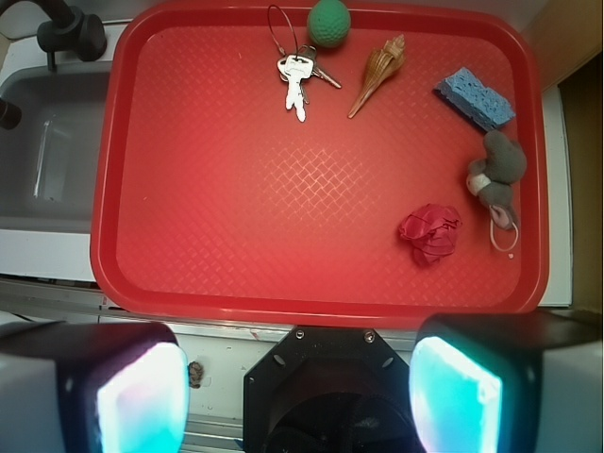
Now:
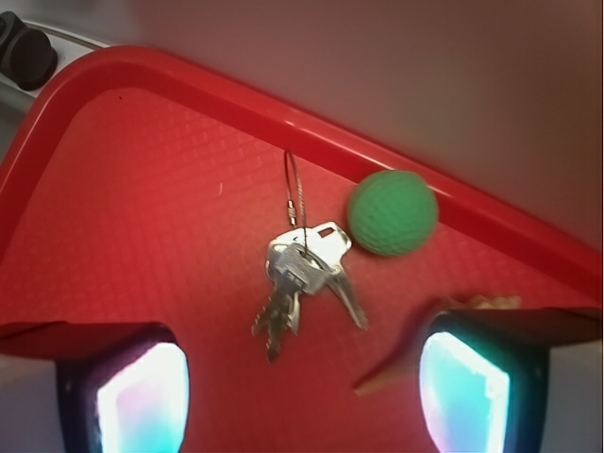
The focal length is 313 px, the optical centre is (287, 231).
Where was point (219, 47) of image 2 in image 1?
out of view
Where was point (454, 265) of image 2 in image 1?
[373, 42]
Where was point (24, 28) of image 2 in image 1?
[90, 18]
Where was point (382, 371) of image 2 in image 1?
[361, 103]
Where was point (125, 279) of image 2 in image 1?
[209, 119]
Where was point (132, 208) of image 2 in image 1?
[196, 84]
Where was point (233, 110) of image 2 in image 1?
[229, 14]
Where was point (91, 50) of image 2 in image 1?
[129, 24]
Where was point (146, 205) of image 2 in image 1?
[203, 79]
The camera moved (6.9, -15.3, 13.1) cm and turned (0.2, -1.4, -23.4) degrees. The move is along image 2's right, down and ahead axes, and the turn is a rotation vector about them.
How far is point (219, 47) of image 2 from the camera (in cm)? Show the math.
In image 1: out of view, so can't triangulate
Estimated depth ≈ 17.7 cm
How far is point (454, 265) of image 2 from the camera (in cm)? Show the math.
In image 1: (373, 42)
Lens distortion: too large to triangulate
Estimated depth ≈ 16.4 cm
